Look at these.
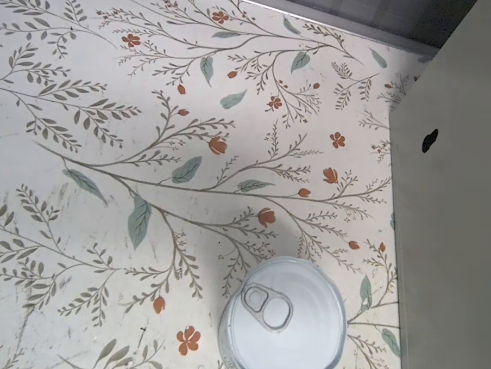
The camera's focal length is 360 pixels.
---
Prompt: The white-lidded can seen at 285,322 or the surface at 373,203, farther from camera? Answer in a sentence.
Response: Of the white-lidded can seen at 285,322 and the surface at 373,203, the more remote from the camera is the surface at 373,203.

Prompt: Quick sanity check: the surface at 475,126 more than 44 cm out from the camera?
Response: nope

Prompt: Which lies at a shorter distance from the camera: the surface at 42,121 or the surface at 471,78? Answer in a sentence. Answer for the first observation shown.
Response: The nearer to the camera, of the surface at 42,121 and the surface at 471,78, is the surface at 471,78.

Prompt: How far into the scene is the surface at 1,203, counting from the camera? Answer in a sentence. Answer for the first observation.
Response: The surface at 1,203 is at a depth of 29.0 cm.

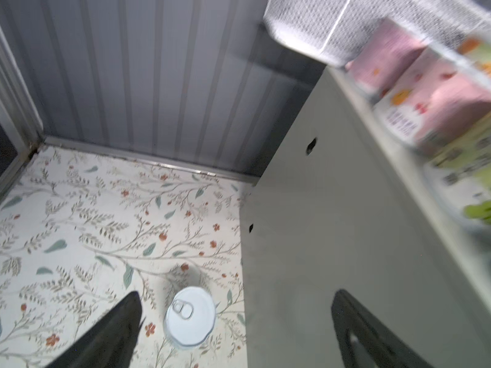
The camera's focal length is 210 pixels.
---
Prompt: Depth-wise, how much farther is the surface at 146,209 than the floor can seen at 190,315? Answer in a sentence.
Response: Along the optical axis, the surface at 146,209 is offset behind the floor can seen at 190,315 by 13.3 cm.

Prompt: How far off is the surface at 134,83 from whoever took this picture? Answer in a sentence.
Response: Looking through the camera, the surface at 134,83 is about 41.3 cm away.

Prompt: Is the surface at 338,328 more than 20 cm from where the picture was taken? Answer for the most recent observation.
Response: nope

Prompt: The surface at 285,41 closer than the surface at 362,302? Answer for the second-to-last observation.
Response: nope

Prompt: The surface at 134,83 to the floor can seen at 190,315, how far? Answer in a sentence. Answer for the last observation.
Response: Measured in 3D, the distance from the surface at 134,83 to the floor can seen at 190,315 is 41.6 cm.

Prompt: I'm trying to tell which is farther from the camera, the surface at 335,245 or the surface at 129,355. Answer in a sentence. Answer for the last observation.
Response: As for the surface at 335,245 and the surface at 129,355, the farther away is the surface at 335,245.

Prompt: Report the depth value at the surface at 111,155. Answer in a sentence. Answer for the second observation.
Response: The surface at 111,155 is at a depth of 49.1 cm.

